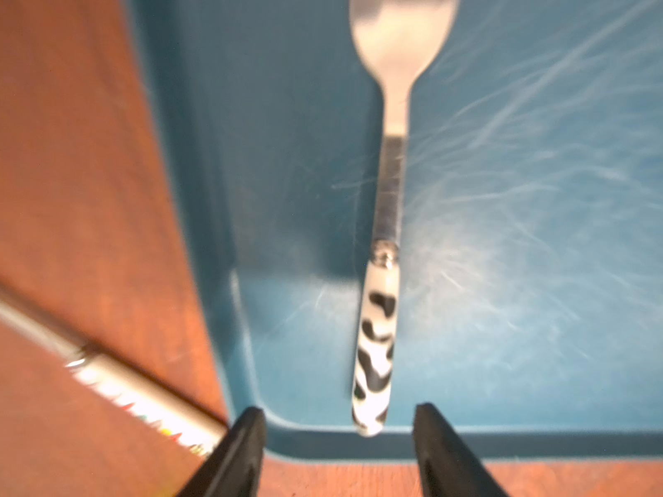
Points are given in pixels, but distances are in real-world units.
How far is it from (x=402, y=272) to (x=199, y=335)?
82 millimetres

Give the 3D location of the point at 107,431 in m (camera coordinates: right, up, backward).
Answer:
(-0.113, -0.088, -0.146)

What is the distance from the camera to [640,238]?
83 millimetres

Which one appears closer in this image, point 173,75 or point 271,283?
point 173,75

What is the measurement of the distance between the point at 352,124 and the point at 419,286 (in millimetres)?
53

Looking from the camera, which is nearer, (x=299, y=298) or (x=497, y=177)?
(x=497, y=177)

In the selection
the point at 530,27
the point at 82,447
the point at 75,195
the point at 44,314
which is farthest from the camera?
the point at 82,447

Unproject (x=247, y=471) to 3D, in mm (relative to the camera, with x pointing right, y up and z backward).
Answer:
(-22, -55, -73)

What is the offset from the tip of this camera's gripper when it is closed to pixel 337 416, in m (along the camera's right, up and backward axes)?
(-0.001, -0.023, -0.037)

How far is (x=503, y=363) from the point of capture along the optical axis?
0.358 feet

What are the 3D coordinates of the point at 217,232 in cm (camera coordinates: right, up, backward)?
(-3.4, 0.5, -8.7)

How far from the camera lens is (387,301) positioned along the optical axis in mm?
85

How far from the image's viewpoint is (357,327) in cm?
10.3

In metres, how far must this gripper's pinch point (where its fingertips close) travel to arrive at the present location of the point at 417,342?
0.04

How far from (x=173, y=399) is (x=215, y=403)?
0.02 metres

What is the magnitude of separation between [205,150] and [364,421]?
0.345 ft

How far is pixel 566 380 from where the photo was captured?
0.11 meters

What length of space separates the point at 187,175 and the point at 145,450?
0.15 meters

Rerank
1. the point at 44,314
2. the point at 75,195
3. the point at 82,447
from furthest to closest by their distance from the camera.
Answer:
the point at 82,447 > the point at 44,314 > the point at 75,195

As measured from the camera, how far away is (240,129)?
73 millimetres

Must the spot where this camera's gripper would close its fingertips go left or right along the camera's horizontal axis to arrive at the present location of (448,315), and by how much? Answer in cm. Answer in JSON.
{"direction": "right", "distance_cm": 3.8}

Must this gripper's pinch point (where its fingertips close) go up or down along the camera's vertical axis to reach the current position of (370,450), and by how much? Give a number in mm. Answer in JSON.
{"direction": "down", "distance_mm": 44}

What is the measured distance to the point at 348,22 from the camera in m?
0.06

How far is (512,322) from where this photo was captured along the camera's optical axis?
0.325ft

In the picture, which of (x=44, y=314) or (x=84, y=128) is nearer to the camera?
(x=84, y=128)

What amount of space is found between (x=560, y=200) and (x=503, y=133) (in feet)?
0.09

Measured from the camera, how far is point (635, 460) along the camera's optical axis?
5.44 inches
